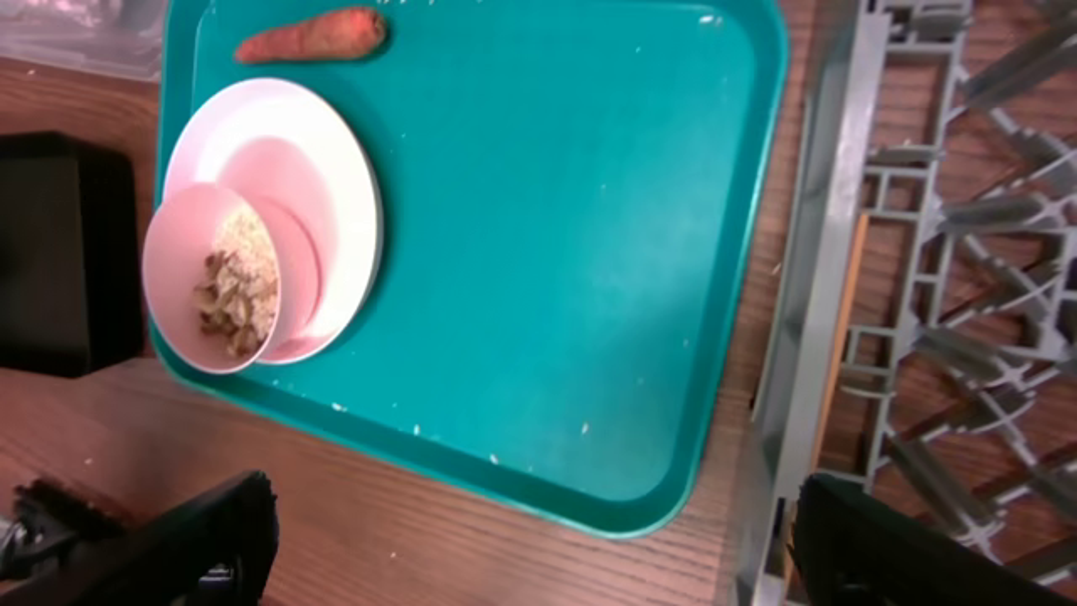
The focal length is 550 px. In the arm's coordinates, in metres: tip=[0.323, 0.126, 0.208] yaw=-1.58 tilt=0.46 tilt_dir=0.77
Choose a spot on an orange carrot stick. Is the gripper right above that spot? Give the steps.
Orange carrot stick: at (342, 34)
Going straight down, the gripper lands at: (665, 328)
Gap right in the picture ≈ -0.190 m
Gap up in the picture ≈ 0.166 m
Picture right, in the arm's axes = (cos(yaw), sin(yaw)) = (cos(-1.58), sin(-1.58)) = (-0.009, -1.000)
Picture up, in the arm's axes = (-sin(yaw), cos(yaw)) = (1.000, -0.009)
Move = gap right × picture right + gap up × picture up = -0.190 × (-0.009, -1.000) + 0.166 × (1.000, -0.009) = (0.168, 0.189) m
New position = tip + move = (0.323, 0.126) + (0.168, 0.189) = (0.491, 0.315) m
Length of the move = √(0.168² + 0.189²) = 0.253 m
Lined up (within 0.02 m)? 0.253 ≥ 0.02, so no
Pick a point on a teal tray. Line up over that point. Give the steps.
Teal tray: at (559, 118)
Going straight down, the gripper lands at: (665, 328)
Gap right in the picture ≈ -0.062 m
Gap up in the picture ≈ 0.114 m
Picture right, in the arm's axes = (cos(yaw), sin(yaw)) = (cos(-1.58), sin(-1.58)) = (-0.009, -1.000)
Picture up, in the arm's axes = (-sin(yaw), cos(yaw)) = (1.000, -0.009)
Move = gap right × picture right + gap up × picture up = -0.062 × (-0.009, -1.000) + 0.114 × (1.000, -0.009) = (0.115, 0.061) m
New position = tip + move = (0.323, 0.126) + (0.115, 0.061) = (0.438, 0.187) m
Length of the move = √(0.115² + 0.061²) = 0.130 m
Lined up before the move (within 0.02 m)? 0.130 ≥ 0.02, so no
